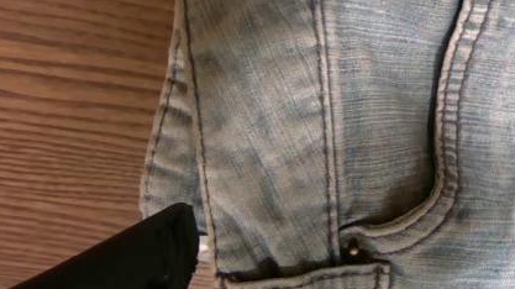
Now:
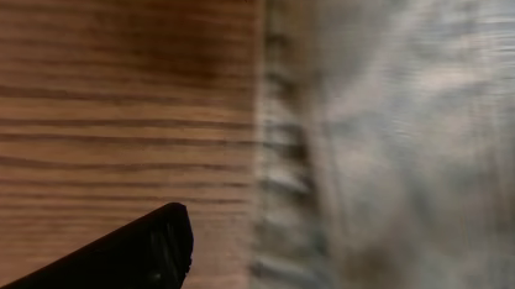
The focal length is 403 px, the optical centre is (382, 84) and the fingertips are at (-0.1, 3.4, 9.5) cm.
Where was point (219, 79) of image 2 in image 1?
[156, 40]
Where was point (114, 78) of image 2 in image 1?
[74, 31]
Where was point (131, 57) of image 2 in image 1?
[89, 16]
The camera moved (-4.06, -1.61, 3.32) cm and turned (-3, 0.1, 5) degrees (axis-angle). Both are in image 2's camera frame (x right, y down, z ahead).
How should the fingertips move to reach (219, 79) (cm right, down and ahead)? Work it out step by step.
Match in image 1: (156, 40)
Lens distortion: small
Corrected for the turn = (156, 40) rotated by (3, -0.1, -5) degrees = (150, 39)
Parallax in x = 150 − 219 = -69 px
Pixels from centre = 150 − 382 = -232 px
Depth = (focal length × move right − pixels from centre × move ahead) ÷ parallax = (403 × (-4.06) − (-232) × 3.32) ÷ (-69) = (-1636.18 − (-770.24)) ÷ (-69) = -865.94 ÷ (-69) = 12.5 cm
Right of the camera = (x − centre x) × depth ÷ focal length = (219 − 382) × 12.5 ÷ 403 = -5.1 cm
Down from the camera = (y − centre y) × depth ÷ focal length = (79 − 84) × 12.5 ÷ 403 = -0.2 cm
Offset = (right, down, depth) − fingertips = (-5.1, -0.2, 12.5) − (-0.1, 3.4, 9.5) = (-5.0, -3.6, 3.0) cm
Between the fingers? no
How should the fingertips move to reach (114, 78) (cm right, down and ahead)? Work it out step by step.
Match in image 1: (74, 31)
Lens distortion: small
Corrected for the turn = (74, 31) rotated by (3, -0.1, -5) degrees = (66, 37)
Parallax in x = 66 − 114 = -48 px
Pixels from centre = 66 − 382 = -316 px
Depth = (focal length × move right − pixels from centre × move ahead) ÷ parallax = (403 × (-4.06) − (-316) × 3.32) ÷ (-48) = (-1636.18 − (-1049.12)) ÷ (-48) = -587.06 ÷ (-48) = 12.2 cm
Right of the camera = (x − centre x) × depth ÷ focal length = (114 − 382) × 12.2 ÷ 403 = -8.1 cm
Down from the camera = (y − centre y) × depth ÷ focal length = (78 − 84) × 12.2 ÷ 403 = -0.2 cm
Offset = (right, down, depth) − fingertips = (-8.1, -0.2, 12.2) − (-0.1, 3.4, 9.5) = (-8.0, -3.6, 2.7) cm
Between the fingers? no
